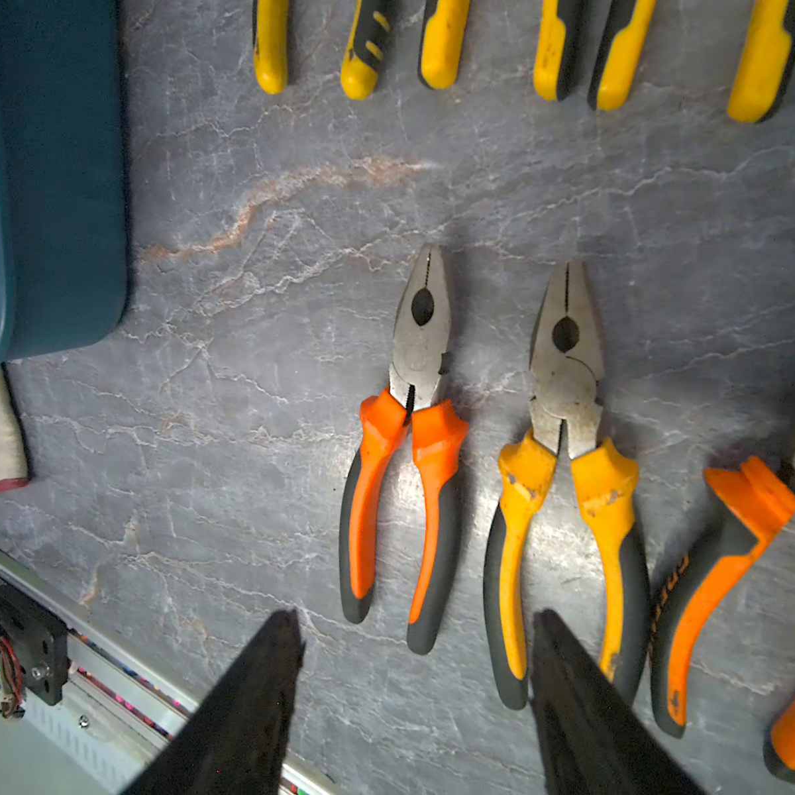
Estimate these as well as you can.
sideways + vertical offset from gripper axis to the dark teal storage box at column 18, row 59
left: 15.8 centimetres, up: 11.8 centimetres
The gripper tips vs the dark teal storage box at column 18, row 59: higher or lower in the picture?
lower
